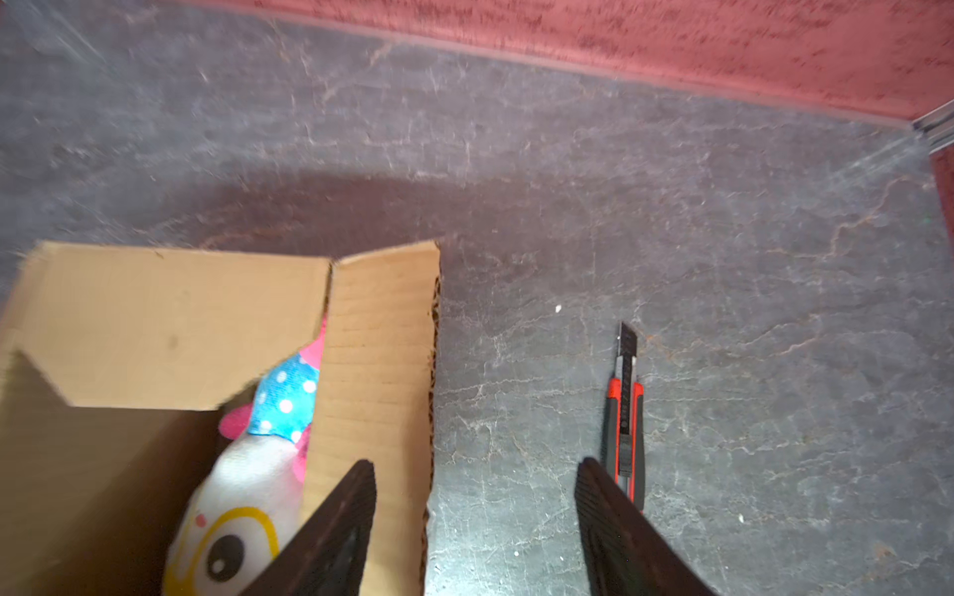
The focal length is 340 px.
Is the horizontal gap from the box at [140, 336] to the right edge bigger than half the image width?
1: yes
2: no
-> 1: yes
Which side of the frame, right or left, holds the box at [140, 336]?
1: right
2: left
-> 2: left
